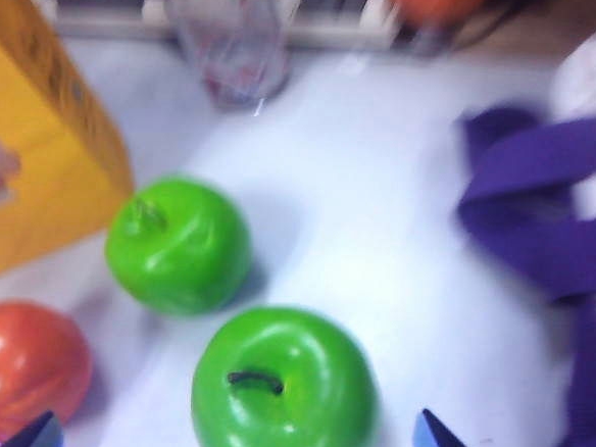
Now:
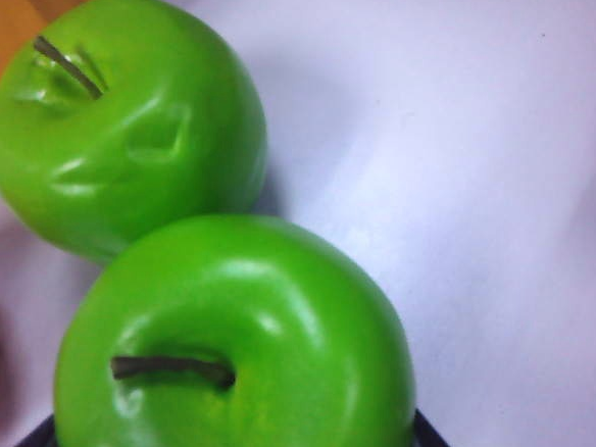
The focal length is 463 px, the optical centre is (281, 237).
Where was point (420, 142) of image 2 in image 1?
[336, 230]
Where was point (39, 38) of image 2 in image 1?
[138, 203]
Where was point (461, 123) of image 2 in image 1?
[356, 217]
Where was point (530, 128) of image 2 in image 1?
[392, 214]
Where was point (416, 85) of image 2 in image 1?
[330, 200]
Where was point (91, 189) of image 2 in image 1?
[168, 267]
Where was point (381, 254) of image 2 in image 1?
[322, 292]
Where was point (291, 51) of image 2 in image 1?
[259, 192]
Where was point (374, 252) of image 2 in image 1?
[318, 291]
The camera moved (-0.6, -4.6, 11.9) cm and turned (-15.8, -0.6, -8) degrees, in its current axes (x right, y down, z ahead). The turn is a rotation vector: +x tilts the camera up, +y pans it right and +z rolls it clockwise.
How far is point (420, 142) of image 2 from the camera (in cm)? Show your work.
Match in image 1: (336, 230)
Lens distortion: small
Without the rotation = (336, 230) rotated by (15.8, 0.6, 8) degrees = (353, 107)
Parallax in x = 353 − 420 = -67 px
Pixels from centre = 353 − 281 = 72 px
Depth = (focal length × move right − pixels from centre × move ahead) ÷ parallax = (463 × (-0.6) − 72 × 11.9) ÷ (-67) = (-277.8 − 856.8) ÷ (-67) = -1134.6 ÷ (-67) = 16.9 cm
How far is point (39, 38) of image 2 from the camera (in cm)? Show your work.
Match in image 1: (138, 203)
Lens distortion: small
Without the rotation = (138, 203) rotated by (15.8, 0.6, 8) degrees = (150, 48)
Parallax in x = 150 − 39 = 111 px
Pixels from centre = 150 − 281 = -131 px
Depth = (focal length × move right − pixels from centre × move ahead) ÷ parallax = (463 × (-0.6) − (-131) × 11.9) ÷ 111 = (-277.8 − (-1558.9)) ÷ 111 = 1281.1 ÷ 111 = 11.5 cm
